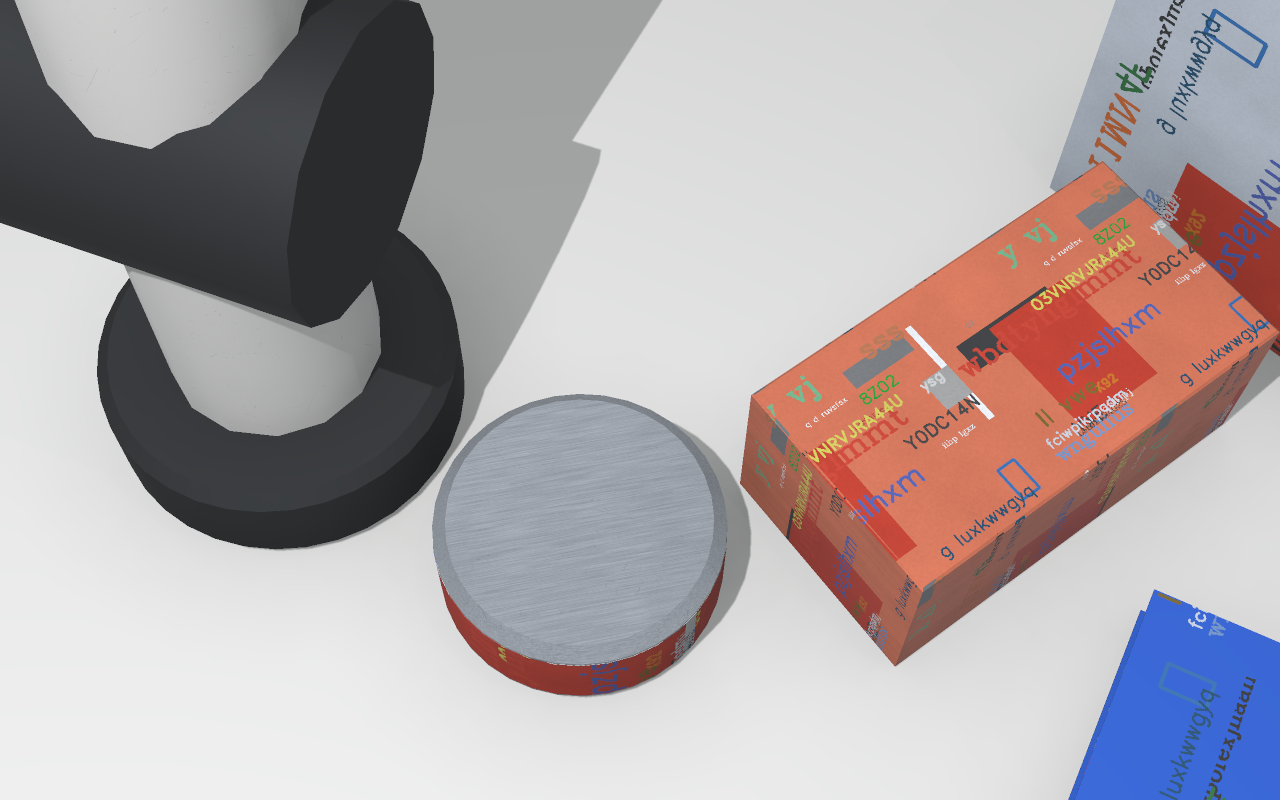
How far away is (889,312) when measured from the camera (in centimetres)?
53.9

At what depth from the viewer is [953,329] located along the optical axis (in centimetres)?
53.7

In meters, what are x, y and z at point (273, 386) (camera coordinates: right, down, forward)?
(-0.102, -0.004, 0.522)

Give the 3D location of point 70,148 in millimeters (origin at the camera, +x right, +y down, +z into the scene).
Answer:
(-130, -57, 428)

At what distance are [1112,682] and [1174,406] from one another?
8.5 cm

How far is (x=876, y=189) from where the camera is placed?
63.1cm

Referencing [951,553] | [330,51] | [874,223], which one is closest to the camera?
[330,51]

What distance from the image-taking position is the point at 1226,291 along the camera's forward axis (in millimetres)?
544

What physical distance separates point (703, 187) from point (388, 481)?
0.157 m

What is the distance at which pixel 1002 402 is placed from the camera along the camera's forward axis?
52.6 cm

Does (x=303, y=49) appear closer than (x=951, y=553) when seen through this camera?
Yes

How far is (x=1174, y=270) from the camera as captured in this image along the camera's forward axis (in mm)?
547

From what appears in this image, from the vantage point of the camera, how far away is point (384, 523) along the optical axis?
573 millimetres

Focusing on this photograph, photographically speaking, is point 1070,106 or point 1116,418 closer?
point 1116,418

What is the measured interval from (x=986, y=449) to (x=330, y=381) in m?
0.186

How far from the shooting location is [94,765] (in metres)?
0.537

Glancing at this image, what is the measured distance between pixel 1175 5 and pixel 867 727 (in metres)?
0.224

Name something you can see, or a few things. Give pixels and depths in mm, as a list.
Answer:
- can (580, 544): 532 mm
